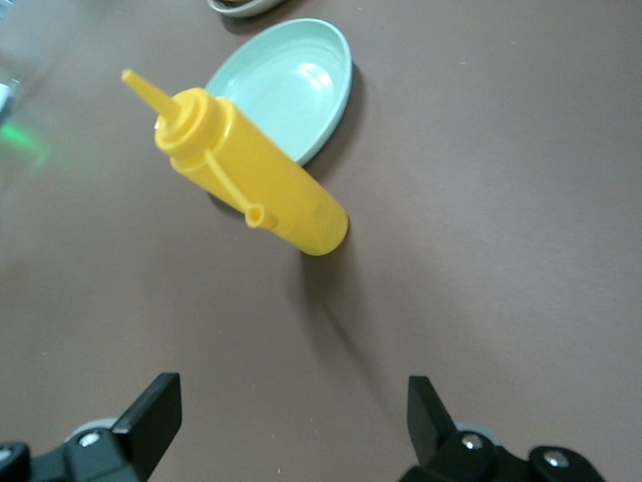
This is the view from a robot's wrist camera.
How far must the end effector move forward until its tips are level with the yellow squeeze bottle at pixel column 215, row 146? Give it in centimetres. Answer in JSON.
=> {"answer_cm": 4.2}
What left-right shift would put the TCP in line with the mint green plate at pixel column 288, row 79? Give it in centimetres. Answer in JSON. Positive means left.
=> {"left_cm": 2.3}
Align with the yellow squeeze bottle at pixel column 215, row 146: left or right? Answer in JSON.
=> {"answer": "left"}
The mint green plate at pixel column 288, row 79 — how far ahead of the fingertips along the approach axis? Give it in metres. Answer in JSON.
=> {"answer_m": 0.258}
